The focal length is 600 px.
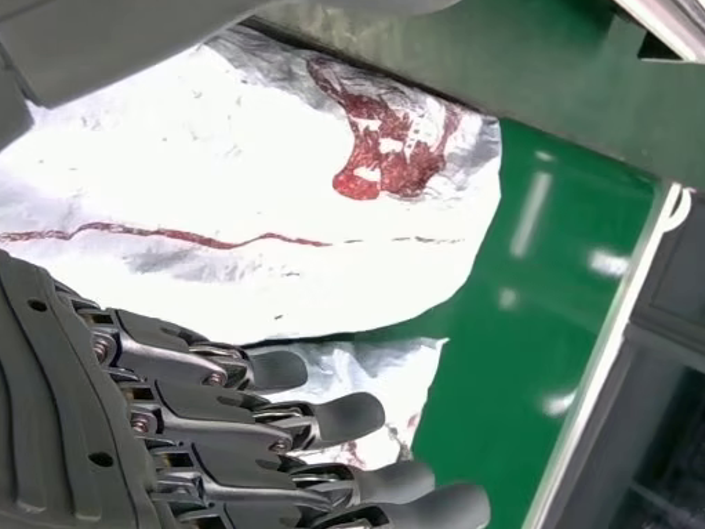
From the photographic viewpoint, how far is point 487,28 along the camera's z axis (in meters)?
0.32

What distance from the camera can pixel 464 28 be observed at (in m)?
0.30

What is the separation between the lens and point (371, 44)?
0.27 m

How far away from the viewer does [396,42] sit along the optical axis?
0.28 meters

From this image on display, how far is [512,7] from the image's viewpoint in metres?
0.32

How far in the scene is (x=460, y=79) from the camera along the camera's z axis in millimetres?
314
